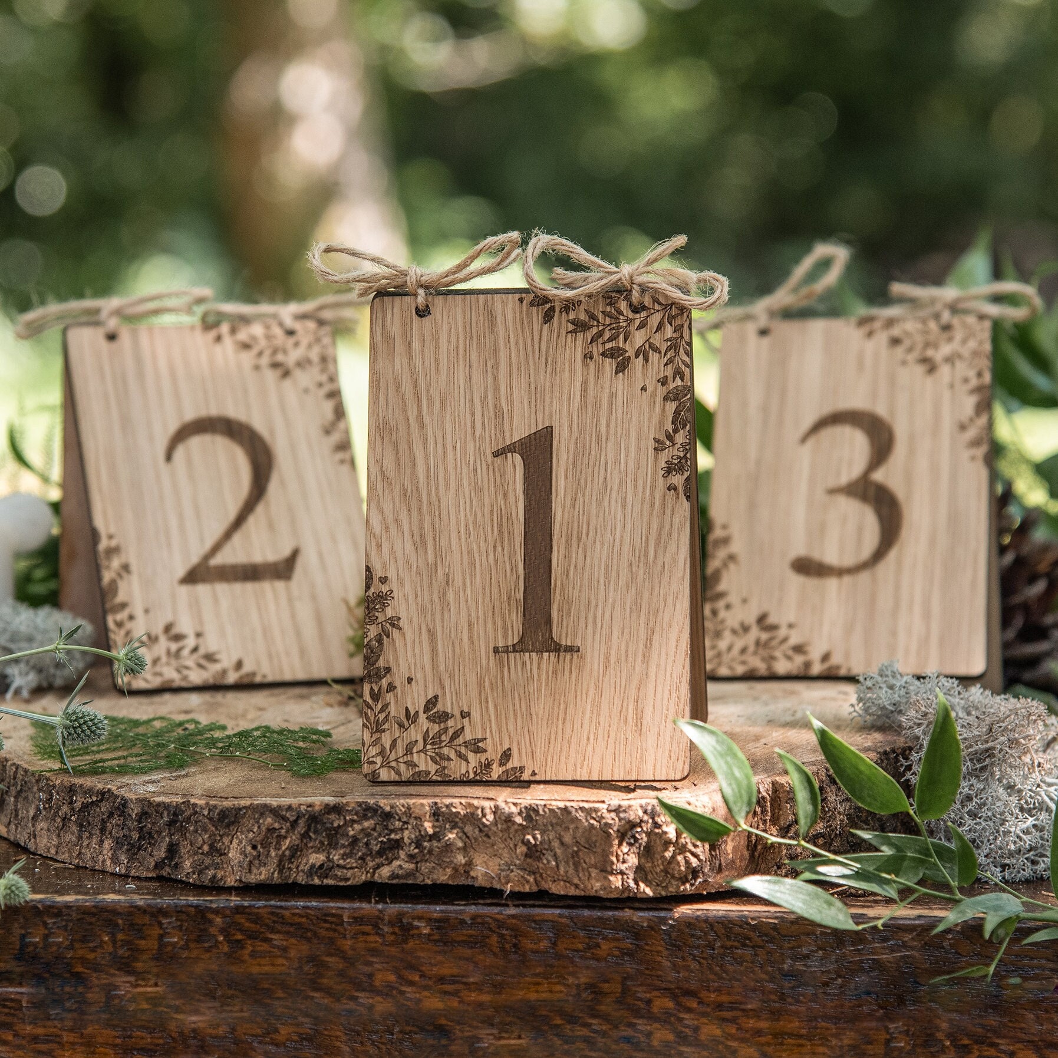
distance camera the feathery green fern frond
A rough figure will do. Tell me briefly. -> Somewhere near 20 inches.
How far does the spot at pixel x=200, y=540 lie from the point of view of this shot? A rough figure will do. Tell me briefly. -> It's about 23 inches away.
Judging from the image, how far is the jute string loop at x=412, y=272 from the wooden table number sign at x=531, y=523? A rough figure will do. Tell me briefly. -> Roughly 3 inches.
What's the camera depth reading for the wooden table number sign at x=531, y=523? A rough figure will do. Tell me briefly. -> The wooden table number sign at x=531, y=523 sits about 19 inches away.
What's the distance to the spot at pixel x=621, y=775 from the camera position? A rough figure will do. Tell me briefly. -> The camera is 18 inches from the spot at pixel x=621, y=775.
